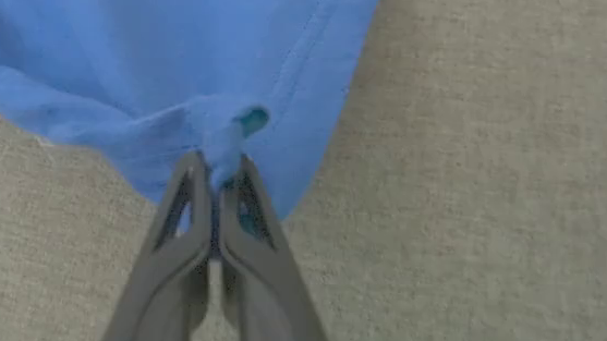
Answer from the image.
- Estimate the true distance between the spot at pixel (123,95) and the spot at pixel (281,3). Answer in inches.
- 2.7 in.
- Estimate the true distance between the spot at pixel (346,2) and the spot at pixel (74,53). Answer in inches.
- 4.2 in.
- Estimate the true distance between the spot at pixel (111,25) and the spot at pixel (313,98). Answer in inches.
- 3.2 in.
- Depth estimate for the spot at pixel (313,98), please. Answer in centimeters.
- 18.3 cm.
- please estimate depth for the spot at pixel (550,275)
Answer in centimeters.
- 16.8 cm.
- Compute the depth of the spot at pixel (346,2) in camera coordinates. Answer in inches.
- 7.8 in.
